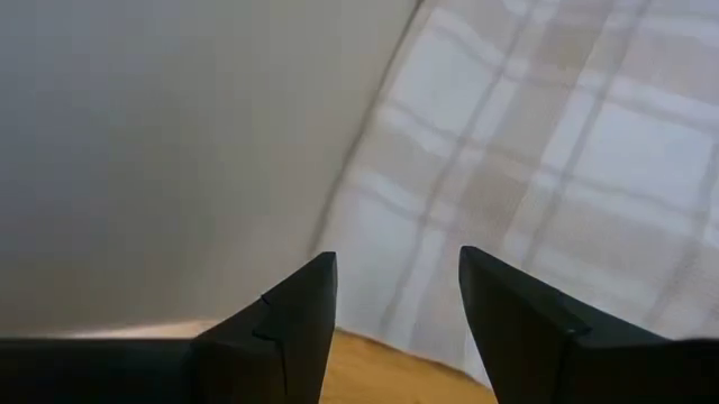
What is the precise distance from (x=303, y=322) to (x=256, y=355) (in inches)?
0.90

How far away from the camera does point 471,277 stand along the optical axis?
93 mm

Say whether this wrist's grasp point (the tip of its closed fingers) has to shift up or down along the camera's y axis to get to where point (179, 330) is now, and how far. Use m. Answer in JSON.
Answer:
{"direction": "down", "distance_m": 0.044}

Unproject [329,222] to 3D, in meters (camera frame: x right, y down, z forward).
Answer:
(-0.016, 0.008, 0.174)

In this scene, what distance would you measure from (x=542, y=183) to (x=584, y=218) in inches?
0.81

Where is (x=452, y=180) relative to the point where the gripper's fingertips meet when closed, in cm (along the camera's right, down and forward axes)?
(3.0, -3.0, 5.2)

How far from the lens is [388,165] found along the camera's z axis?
0.566 ft

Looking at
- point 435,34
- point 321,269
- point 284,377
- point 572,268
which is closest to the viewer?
point 284,377

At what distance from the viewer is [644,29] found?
15.2cm

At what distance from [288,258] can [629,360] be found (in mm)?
150

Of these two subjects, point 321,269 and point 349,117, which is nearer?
point 321,269

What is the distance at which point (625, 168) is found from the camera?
14.1 cm

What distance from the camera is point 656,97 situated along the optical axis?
0.144 meters

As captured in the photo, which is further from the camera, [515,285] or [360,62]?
[360,62]

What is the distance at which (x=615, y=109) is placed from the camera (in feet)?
0.484

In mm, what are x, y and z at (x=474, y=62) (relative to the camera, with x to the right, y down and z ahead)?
(53, -68, 172)

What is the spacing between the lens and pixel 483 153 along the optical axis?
0.160m

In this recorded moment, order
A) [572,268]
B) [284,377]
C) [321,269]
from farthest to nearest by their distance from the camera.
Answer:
[572,268], [321,269], [284,377]

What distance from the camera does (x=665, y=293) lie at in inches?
5.01

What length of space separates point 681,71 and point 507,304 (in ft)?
0.456

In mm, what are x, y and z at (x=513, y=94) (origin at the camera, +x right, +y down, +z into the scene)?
(68, -50, 162)

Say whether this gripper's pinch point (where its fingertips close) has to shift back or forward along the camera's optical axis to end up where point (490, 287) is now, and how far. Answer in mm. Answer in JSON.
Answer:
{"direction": "back", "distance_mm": 27}

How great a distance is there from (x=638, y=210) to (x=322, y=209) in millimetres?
130

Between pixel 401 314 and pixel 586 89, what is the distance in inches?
4.87

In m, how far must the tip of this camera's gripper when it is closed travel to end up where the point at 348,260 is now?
0.060

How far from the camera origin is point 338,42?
187mm

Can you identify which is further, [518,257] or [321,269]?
[518,257]
